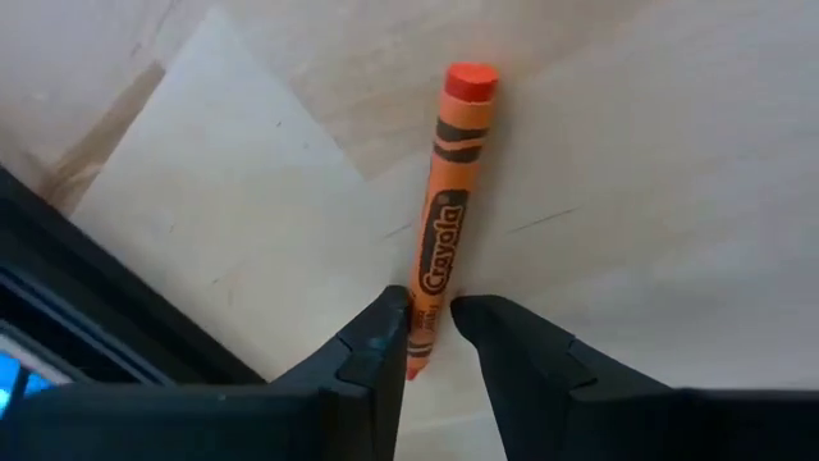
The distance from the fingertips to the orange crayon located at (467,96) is 6.5 centimeters.
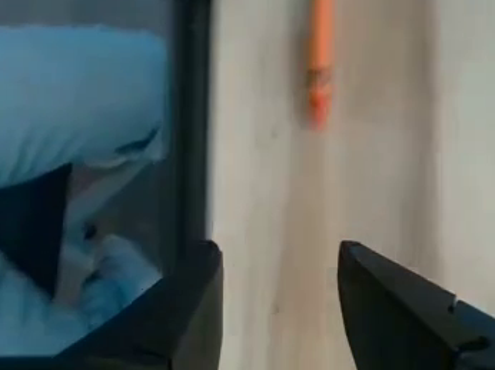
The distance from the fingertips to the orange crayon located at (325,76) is 10.7 centimeters.
